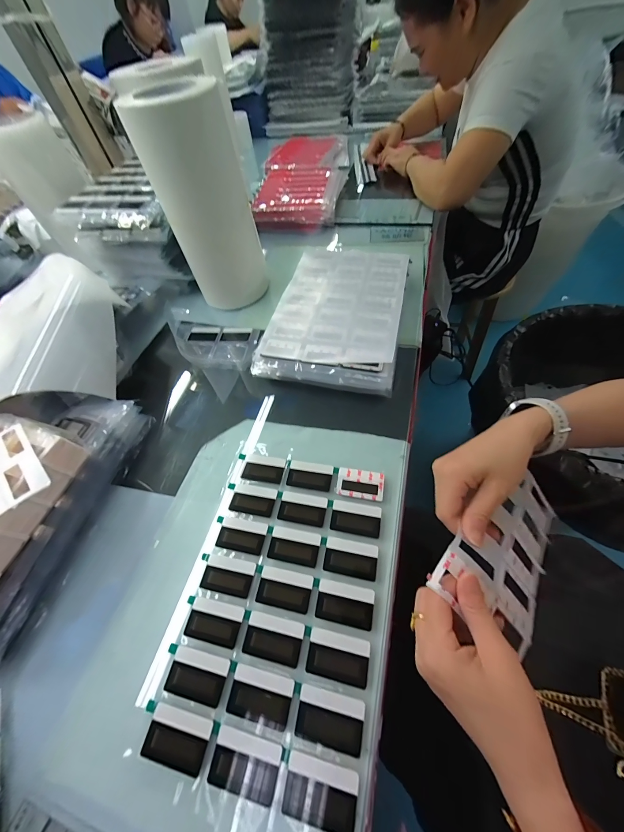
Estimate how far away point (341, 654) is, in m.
0.264
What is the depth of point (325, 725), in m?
0.242
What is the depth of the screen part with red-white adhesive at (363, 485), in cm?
35.0
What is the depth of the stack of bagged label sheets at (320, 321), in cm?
49.2
